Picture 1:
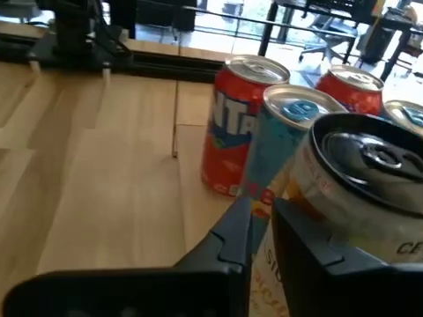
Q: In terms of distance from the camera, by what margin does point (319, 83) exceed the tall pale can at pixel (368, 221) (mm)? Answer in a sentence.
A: The difference in camera distance, point (319, 83) minus the tall pale can at pixel (368, 221), is 179 millimeters.
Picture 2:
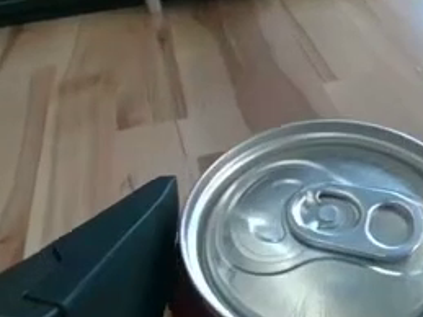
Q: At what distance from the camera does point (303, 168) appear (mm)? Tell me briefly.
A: Point (303, 168) has a depth from the camera of 105 millimeters.
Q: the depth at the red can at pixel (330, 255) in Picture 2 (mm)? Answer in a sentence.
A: Measured from the camera, the red can at pixel (330, 255) in Picture 2 is 90 millimeters away.
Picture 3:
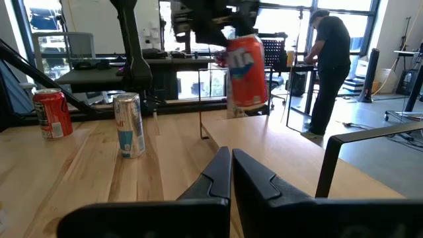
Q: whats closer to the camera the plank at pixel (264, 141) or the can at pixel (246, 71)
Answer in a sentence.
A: The nearer to the camera, of the plank at pixel (264, 141) and the can at pixel (246, 71), is the can.
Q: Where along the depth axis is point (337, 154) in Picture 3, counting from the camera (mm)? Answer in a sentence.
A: The range from the camera to point (337, 154) in Picture 3 is 154 millimeters.
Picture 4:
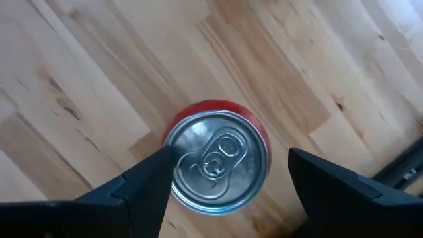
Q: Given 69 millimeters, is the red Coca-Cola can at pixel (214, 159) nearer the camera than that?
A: no
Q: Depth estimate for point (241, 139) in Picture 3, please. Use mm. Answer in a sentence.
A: By my estimate, point (241, 139) in Picture 3 is 471 millimeters from the camera.
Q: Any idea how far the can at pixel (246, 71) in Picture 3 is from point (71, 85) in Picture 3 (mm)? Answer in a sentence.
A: The can at pixel (246, 71) in Picture 3 and point (71, 85) in Picture 3 are 933 millimeters apart.
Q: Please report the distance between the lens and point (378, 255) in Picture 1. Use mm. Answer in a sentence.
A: The distance between the lens and point (378, 255) in Picture 1 is 84 millimeters.
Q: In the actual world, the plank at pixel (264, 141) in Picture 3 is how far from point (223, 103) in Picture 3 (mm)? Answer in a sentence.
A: Measured point to point, the plank at pixel (264, 141) in Picture 3 and point (223, 103) in Picture 3 are 403 millimeters apart.
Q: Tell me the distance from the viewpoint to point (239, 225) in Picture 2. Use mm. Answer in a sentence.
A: Along the camera's viewing axis, point (239, 225) in Picture 2 is 98 millimeters out.
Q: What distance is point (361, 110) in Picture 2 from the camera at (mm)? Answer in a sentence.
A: Point (361, 110) in Picture 2 lies at roughly 315 millimeters from the camera.
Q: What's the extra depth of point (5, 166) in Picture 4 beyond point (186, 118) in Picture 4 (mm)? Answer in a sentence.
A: Point (5, 166) in Picture 4 sits deeper in the scene than point (186, 118) in Picture 4, by 112 millimeters.
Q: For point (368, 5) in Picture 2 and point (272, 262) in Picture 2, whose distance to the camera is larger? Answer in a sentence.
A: Between point (368, 5) in Picture 2 and point (272, 262) in Picture 2, the object deeper in the scene is point (368, 5) in Picture 2.
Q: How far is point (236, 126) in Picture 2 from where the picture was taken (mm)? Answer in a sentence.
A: Seen from the camera, point (236, 126) in Picture 2 lies at a depth of 320 millimeters.
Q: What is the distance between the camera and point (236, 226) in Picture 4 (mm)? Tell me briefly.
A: Point (236, 226) in Picture 4 is at a depth of 242 millimeters.
